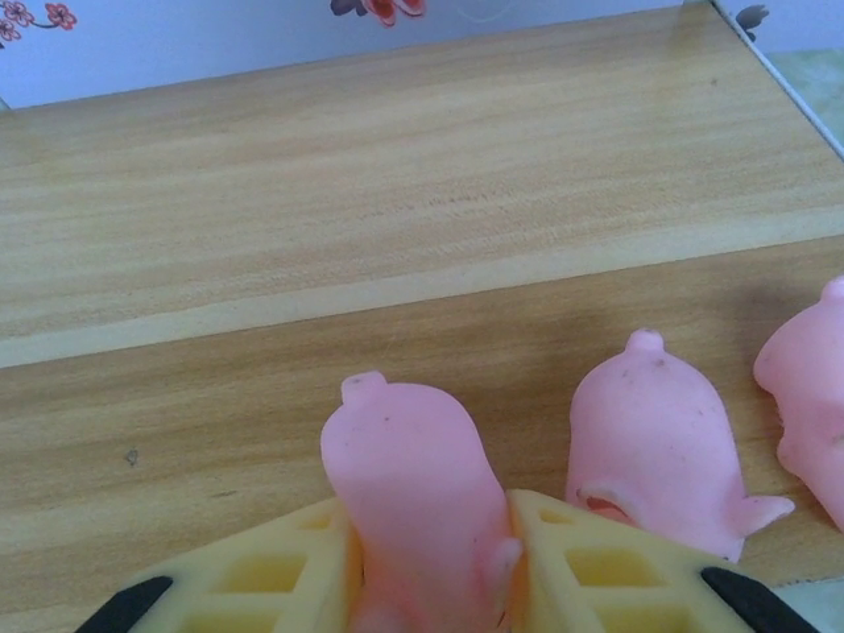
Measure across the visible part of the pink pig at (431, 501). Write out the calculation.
Real size ≈ 2.4 cm
Endpoints: (350, 514), (502, 490)
Size in the image = √((502 − 350)² + (514 − 490)²) = 154 px
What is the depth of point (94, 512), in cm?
11.4
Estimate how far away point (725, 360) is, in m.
0.122
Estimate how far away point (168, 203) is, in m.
0.164
